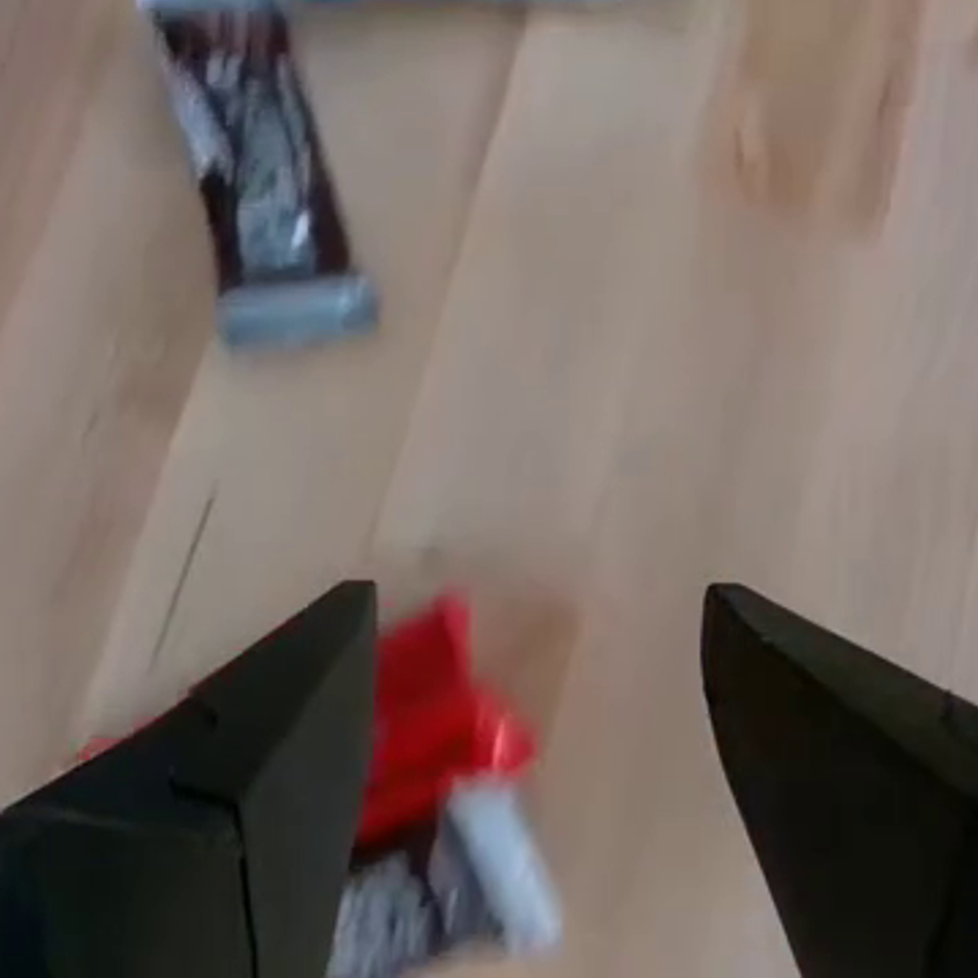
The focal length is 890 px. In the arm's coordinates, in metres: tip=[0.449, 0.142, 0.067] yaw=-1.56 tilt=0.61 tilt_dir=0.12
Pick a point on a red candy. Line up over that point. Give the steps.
Red candy: at (420, 739)
Going straight down, the gripper lands at: (558, 662)
Error right in the image ≈ -0.024 m
Error up in the image ≈ -0.015 m
Image right, in the arm's axes = (cos(yaw), sin(yaw)) = (cos(-1.56), sin(-1.56)) = (0.011, -1.000)
Image up, in the arm's axes = (-sin(yaw), cos(yaw)) = (1.000, 0.011)
Move = error right × image right + error up × image up = -0.024 × (0.011, -1.000) + (-0.015) × (1.000, 0.011) = (-0.015, 0.024) m
New position = tip + move = (0.449, 0.142) + (-0.015, 0.024) = (0.434, 0.166) m
Distance to move = √((-0.015)² + 0.024²) = 0.028 m
Already lined up (within 0.02 m)? 0.028 ≥ 0.02, so no
